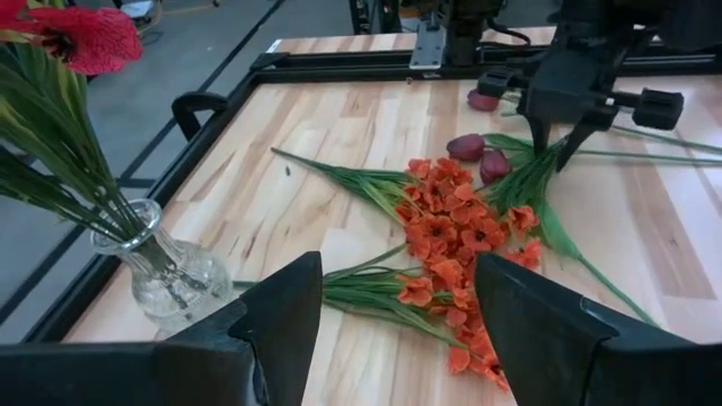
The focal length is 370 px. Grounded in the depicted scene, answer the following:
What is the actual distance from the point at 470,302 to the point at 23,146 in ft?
0.95

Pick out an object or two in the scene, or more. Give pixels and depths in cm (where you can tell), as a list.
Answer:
- orange blossom sprays (458, 230): 33.5 cm
- clear glass vase (169, 276)

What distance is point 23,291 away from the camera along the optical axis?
4.858 feet

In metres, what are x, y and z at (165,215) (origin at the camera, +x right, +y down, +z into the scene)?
(-0.251, 0.012, 0.458)

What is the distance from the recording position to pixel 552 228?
365 mm

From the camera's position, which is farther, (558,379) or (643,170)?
(643,170)

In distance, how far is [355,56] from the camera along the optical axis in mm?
656

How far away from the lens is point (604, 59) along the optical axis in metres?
0.30

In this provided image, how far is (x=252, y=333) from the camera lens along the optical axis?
0.200 ft

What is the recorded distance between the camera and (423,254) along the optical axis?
333mm

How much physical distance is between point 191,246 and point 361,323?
0.532ft

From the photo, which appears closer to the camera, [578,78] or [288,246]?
[578,78]

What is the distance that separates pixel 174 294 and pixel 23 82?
0.19 m

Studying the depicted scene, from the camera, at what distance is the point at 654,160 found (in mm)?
413

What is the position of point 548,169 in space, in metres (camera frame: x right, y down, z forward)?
(0.199, -0.040, 0.393)

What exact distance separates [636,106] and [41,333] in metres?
0.59

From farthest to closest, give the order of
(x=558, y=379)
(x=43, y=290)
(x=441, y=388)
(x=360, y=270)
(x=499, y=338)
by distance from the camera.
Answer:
(x=43, y=290), (x=360, y=270), (x=441, y=388), (x=499, y=338), (x=558, y=379)

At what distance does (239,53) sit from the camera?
2.87 metres
